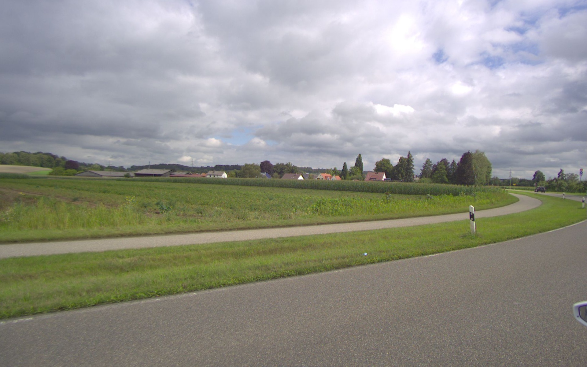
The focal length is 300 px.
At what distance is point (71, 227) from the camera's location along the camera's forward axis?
31.8 feet

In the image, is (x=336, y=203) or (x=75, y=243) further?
(x=336, y=203)

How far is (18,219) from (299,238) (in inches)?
355

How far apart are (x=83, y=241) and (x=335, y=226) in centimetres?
827

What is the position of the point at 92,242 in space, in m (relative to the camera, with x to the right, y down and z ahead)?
(-5.38, 1.45, 7.99)

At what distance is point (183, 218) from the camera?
475 inches

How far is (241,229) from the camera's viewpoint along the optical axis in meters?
10.9

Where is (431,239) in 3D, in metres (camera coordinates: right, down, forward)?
(3.96, 1.52, 8.76)

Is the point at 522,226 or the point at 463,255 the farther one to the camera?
the point at 522,226

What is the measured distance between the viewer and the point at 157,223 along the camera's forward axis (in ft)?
35.7

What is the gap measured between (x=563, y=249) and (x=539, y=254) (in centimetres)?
135

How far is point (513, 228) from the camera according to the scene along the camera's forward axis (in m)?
11.0

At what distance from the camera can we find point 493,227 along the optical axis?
39.0ft

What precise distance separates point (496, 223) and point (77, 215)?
16862 millimetres

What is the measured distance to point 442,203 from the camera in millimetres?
23467

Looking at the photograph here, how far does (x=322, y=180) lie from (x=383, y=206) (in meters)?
54.4

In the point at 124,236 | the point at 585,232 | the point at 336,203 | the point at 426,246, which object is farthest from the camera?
the point at 336,203

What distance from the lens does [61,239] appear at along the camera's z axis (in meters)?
8.48

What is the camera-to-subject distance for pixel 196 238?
349 inches

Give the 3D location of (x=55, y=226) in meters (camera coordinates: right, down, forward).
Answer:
(-7.74, 1.25, 9.68)

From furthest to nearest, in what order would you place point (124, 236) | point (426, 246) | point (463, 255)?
point (124, 236) → point (426, 246) → point (463, 255)

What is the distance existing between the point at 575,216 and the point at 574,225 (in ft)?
14.8

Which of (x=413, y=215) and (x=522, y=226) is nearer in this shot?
(x=522, y=226)
